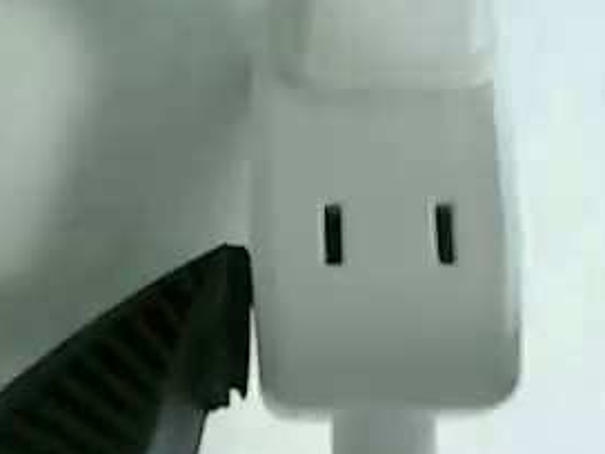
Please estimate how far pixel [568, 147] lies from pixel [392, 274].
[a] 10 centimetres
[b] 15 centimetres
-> [a] 10 centimetres
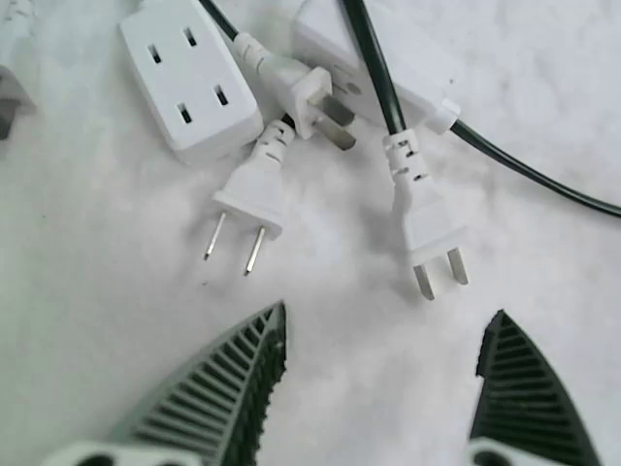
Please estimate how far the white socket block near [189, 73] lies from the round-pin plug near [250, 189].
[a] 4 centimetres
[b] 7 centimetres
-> [a] 4 centimetres
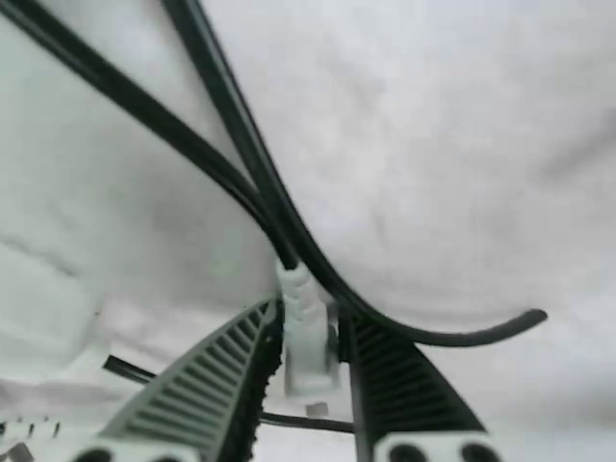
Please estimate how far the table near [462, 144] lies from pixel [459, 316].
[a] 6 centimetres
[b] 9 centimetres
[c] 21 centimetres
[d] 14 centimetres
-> [a] 6 centimetres
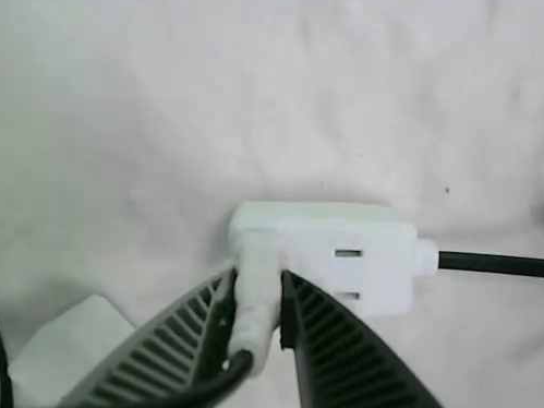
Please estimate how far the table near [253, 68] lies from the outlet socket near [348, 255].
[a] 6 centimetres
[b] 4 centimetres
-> [a] 6 centimetres
